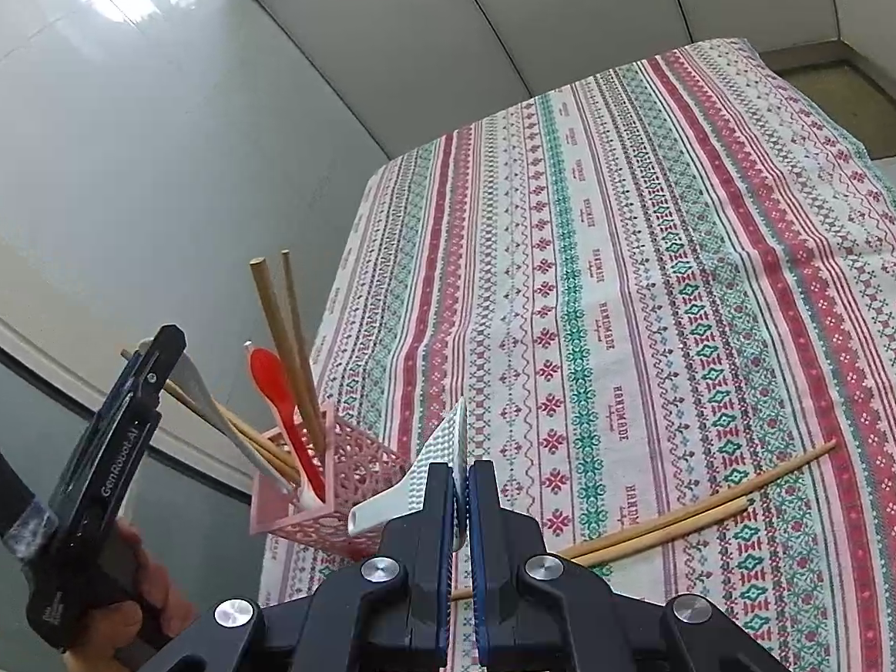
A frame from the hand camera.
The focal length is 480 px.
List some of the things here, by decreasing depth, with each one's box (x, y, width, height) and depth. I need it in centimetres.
- wooden chopstick: [121, 349, 179, 137]; 31.4 cm
- pink plastic basket: [250, 403, 158, 156]; 30.5 cm
- red spoon: [248, 348, 78, 154]; 27.1 cm
- wooden chopstick: [450, 497, 300, 105]; 24.9 cm
- wooden chopstick: [250, 257, 75, 204]; 24.2 cm
- wooden chopstick: [558, 440, 280, 119]; 23.6 cm

